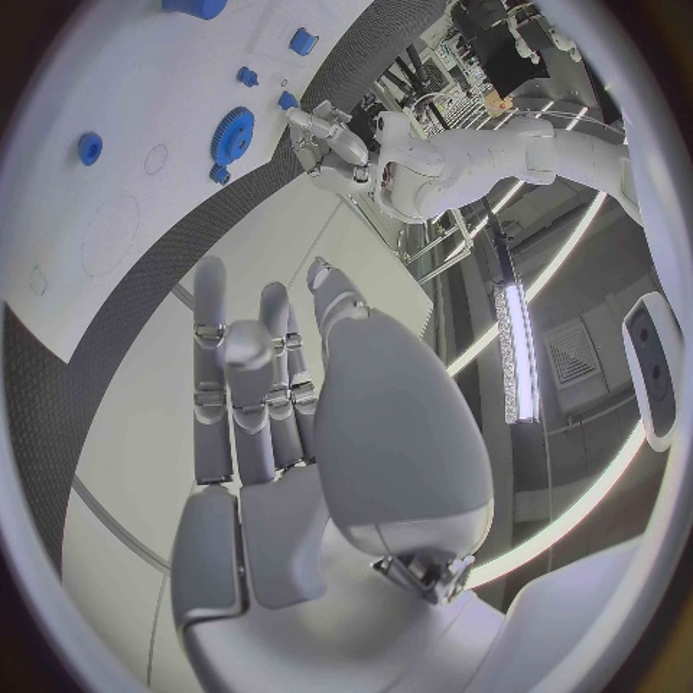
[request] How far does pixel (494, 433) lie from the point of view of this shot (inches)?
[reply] 66.9 inches.
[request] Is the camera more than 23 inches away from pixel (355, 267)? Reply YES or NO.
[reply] YES.
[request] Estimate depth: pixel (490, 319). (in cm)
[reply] 204.8 centimeters.
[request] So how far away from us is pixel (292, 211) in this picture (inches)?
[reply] 45.3 inches.
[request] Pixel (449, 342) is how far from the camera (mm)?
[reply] 2476 millimeters.
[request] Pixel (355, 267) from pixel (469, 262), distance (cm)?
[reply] 220.6 centimeters.
